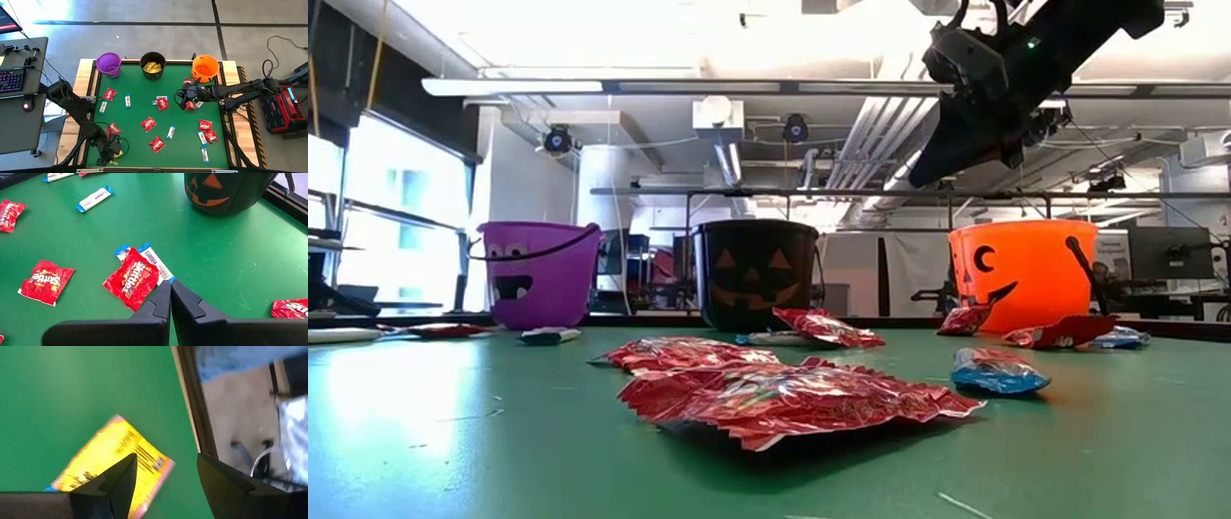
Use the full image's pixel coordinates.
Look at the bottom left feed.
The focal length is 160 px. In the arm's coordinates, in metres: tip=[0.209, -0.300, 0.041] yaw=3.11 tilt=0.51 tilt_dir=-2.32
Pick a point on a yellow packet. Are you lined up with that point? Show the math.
Yellow packet: at (106, 452)
Spot straight below the gripper: (149, 454)
Error right in the image ≈ -0.040 m
Error up in the image ≈ 0.004 m
Image right, in the arm's axes = (cos(yaw), sin(yaw)) = (cos(3.11), sin(3.11)) = (-1.000, 0.032)
Image up, in the arm's axes = (-sin(yaw), cos(yaw)) = (-0.032, -1.000)
Move = error right · image right + error up · image up = -0.040 · (-1.000, 0.032) + 0.004 · (-0.032, -1.000) = (0.040, -0.005) m
Goal = tip + move = (0.209, -0.300) + (0.040, -0.005) = (0.249, -0.305) m
Length of the move = √(0.040² + (-0.005)²) = 0.040 m
Lined up (within 0.02 m)? 0.040 ≥ 0.02, so no
